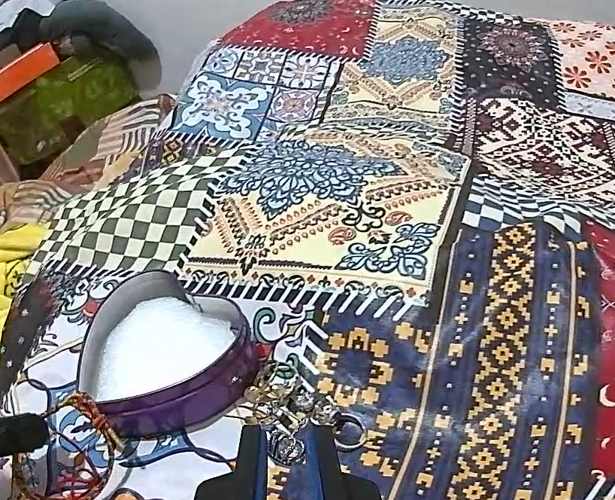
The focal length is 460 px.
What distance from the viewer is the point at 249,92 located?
62.5cm

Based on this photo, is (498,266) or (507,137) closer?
(498,266)

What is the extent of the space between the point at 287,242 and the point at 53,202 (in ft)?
2.583

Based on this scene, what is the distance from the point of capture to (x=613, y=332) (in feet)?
0.640

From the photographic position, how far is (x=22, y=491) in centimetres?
19.4

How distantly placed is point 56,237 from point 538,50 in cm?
65.1

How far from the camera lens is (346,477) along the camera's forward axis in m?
0.092

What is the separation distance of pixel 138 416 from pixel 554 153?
1.576 feet

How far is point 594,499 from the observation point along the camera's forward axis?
133 millimetres

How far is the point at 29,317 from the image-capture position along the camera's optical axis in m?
0.332

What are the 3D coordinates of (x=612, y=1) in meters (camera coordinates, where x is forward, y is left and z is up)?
(0.982, -0.871, 0.754)

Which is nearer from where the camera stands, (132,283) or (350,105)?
(132,283)

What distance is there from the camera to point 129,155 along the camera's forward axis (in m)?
0.704

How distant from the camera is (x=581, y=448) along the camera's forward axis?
0.521ft

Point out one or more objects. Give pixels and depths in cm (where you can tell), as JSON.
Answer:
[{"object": "patchwork bedspread", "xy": [518, 319], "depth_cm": 21.5}, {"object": "bracelet", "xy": [66, 454]}]

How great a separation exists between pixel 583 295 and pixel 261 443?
0.625 feet

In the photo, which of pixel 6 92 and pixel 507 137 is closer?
pixel 507 137

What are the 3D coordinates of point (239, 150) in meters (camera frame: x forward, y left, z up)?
(0.390, 0.057, 0.086)
